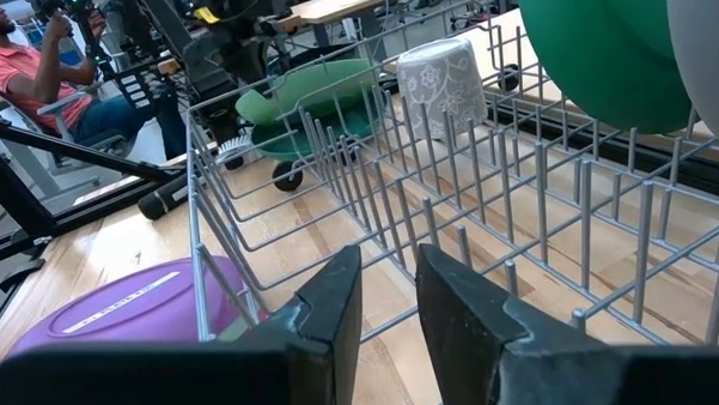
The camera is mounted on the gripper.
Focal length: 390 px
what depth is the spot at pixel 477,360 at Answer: 69 mm
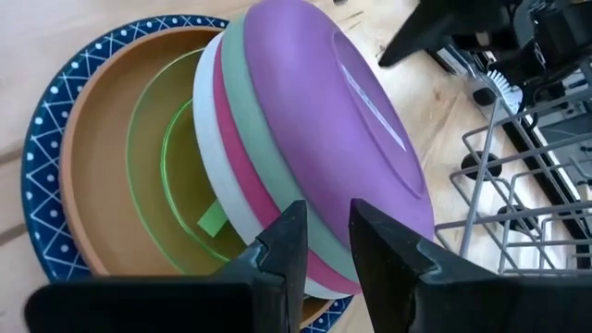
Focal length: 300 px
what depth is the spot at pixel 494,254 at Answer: 388 mm
